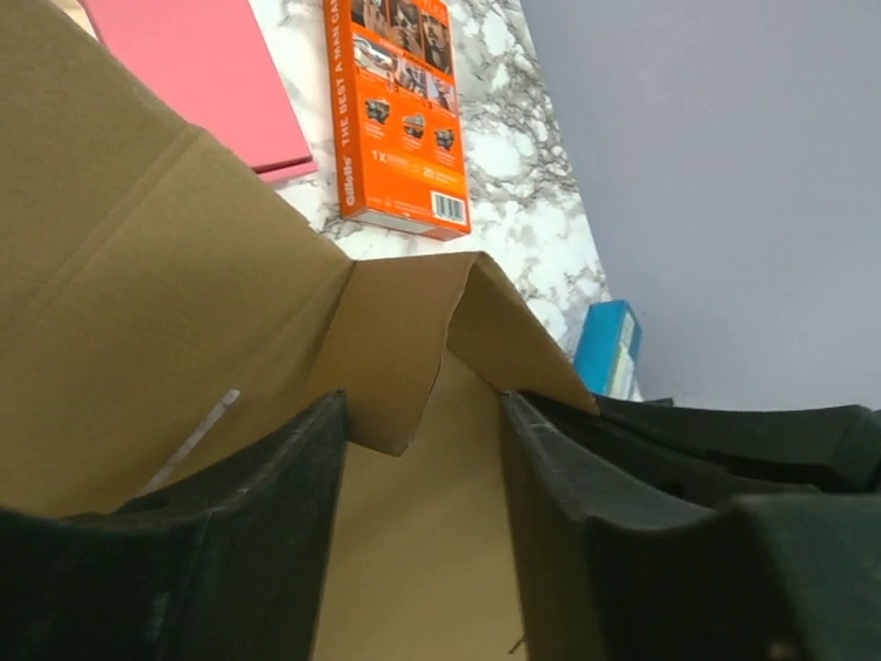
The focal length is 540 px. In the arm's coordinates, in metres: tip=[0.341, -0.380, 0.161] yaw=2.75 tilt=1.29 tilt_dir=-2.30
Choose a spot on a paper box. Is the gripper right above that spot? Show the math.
Paper box: at (167, 285)
Where the gripper would land: (189, 433)
Error right in the image ~ -0.057 m
Error up in the image ~ 0.028 m
Image right, in the arm's axes = (cos(yaw), sin(yaw)) = (cos(2.75), sin(2.75)) = (-0.924, 0.382)
Image up, in the arm's axes = (-sin(yaw), cos(yaw)) = (-0.382, -0.924)
Move = error right * image right + error up * image up = -0.057 * (-0.924, 0.382) + 0.028 * (-0.382, -0.924) = (0.042, -0.048) m
New position = tip + move = (0.341, -0.380) + (0.042, -0.048) = (0.383, -0.428) m
Distance to move = sqrt(0.042**2 + (-0.048)**2) = 0.064 m
Lined up (within 0.02 m)? 0.064 >= 0.02, so no
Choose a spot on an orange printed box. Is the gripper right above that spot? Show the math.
Orange printed box: at (393, 81)
Where the gripper would land: (189, 433)
Error right in the image ~ 0.085 m
Error up in the image ~ 0.221 m
Image right, in the arm's axes = (cos(yaw), sin(yaw)) = (cos(2.75), sin(2.75)) = (-0.924, 0.382)
Image up, in the arm's axes = (-sin(yaw), cos(yaw)) = (-0.382, -0.924)
Move = error right * image right + error up * image up = 0.085 * (-0.924, 0.382) + 0.221 * (-0.382, -0.924) = (-0.163, -0.172) m
New position = tip + move = (0.341, -0.380) + (-0.163, -0.172) = (0.178, -0.552) m
Distance to move = sqrt((-0.163)**2 + (-0.172)**2) = 0.237 m
Lined up (within 0.02 m)? 0.237 >= 0.02, so no
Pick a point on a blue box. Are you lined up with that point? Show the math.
Blue box: at (610, 340)
Where the gripper would land: (189, 433)
Error right in the image ~ 0.375 m
Error up in the image ~ 0.108 m
Image right, in the arm's axes = (cos(yaw), sin(yaw)) = (cos(2.75), sin(2.75)) = (-0.924, 0.382)
Image up, in the arm's axes = (-sin(yaw), cos(yaw)) = (-0.382, -0.924)
Move = error right * image right + error up * image up = 0.375 * (-0.924, 0.382) + 0.108 * (-0.382, -0.924) = (-0.388, 0.043) m
New position = tip + move = (0.341, -0.380) + (-0.388, 0.043) = (-0.047, -0.337) m
Distance to move = sqrt((-0.388)**2 + 0.043**2) = 0.390 m
Lined up (within 0.02 m)? 0.390 >= 0.02, so no
